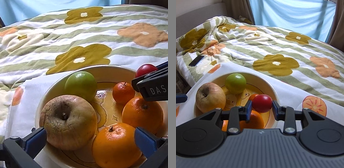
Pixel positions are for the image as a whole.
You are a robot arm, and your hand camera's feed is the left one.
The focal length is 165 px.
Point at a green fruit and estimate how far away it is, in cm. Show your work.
Pixel: (81, 82)
Endpoints: (66, 80), (97, 89)
Apparent size = sqrt((97 - 66)^2 + (89 - 80)^2) = 32 px
Physical size ≈ 5.0 cm
Distance = focal length * physical size / apparent size = 165 * 5.0 / 32 = 25.8 cm
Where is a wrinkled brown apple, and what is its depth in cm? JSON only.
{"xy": [69, 121], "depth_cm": 18.1}
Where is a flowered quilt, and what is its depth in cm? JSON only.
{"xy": [71, 43], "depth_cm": 80.2}
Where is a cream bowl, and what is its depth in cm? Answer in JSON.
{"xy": [51, 92], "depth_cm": 26.0}
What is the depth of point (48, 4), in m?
1.31
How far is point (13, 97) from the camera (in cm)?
30.1
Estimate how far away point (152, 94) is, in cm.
12.8
